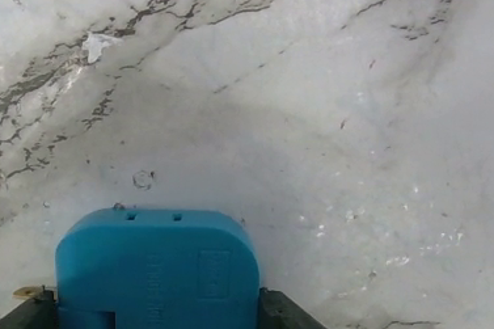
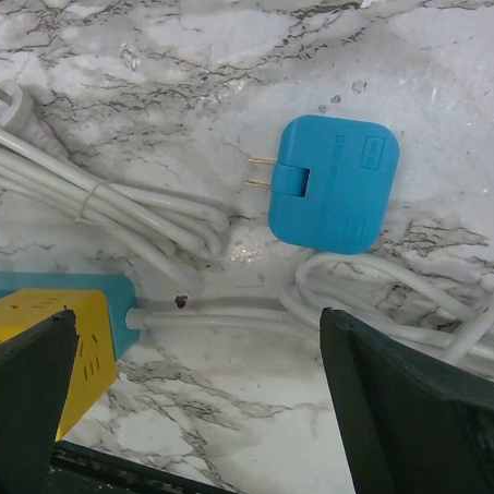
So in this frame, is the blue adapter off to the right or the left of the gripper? right
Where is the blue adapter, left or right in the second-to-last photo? left
